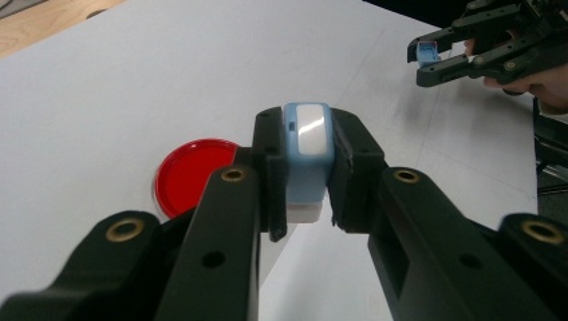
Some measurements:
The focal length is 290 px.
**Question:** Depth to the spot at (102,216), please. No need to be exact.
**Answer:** From where the picture was taken, the spot at (102,216) is about 20 cm away.

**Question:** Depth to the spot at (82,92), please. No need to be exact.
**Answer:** From where the picture was taken, the spot at (82,92) is about 26 cm away.

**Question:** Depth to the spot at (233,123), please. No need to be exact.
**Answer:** From where the picture was taken, the spot at (233,123) is about 26 cm away.

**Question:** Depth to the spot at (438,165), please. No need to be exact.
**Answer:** From where the picture was taken, the spot at (438,165) is about 27 cm away.

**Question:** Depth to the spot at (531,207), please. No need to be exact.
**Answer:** From where the picture was taken, the spot at (531,207) is about 25 cm away.

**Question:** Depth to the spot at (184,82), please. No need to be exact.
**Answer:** From where the picture was taken, the spot at (184,82) is about 29 cm away.

